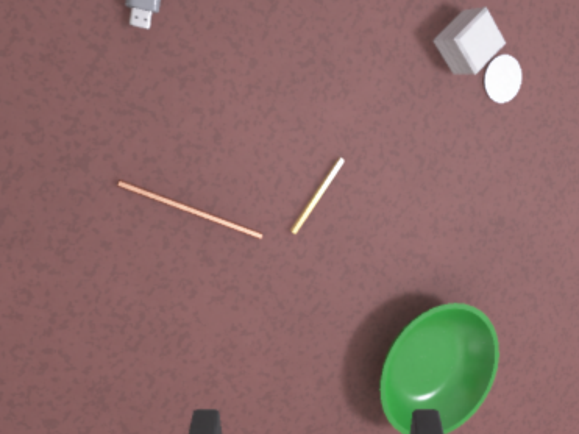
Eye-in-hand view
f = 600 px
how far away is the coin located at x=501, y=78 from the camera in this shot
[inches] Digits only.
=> 12.9
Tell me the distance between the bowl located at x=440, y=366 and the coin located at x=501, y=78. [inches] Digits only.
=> 6.6
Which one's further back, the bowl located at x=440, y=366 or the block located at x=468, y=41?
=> bowl
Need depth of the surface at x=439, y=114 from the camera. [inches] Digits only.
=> 12.6
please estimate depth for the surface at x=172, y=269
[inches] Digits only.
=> 11.0
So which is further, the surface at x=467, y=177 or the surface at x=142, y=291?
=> surface at x=467, y=177
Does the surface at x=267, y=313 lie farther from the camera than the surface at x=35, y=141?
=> yes
